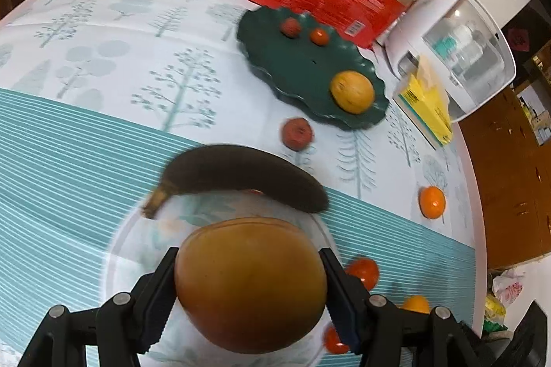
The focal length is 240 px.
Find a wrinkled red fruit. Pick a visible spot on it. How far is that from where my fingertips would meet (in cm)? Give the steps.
Where the fingertips would meet: at (246, 254), depth: about 13.1 cm
Wrinkled red fruit: at (297, 133), depth: about 21.2 cm
Forward = object depth - fingertip depth = 21.2 - 13.1 = 8.1 cm
Right of the fingertips: about 4.6 cm
Down from the fingertips: about -8.8 cm
Total distance = sqrt(forward^2 + right^2 + down^2) = sqrt(8.1^2 + 4.6^2 + (-8.8)^2) = 12.8 cm
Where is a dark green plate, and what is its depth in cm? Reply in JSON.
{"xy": [299, 68], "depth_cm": 27.8}
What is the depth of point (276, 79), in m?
0.248
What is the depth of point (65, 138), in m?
0.165
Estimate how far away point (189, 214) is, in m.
0.181
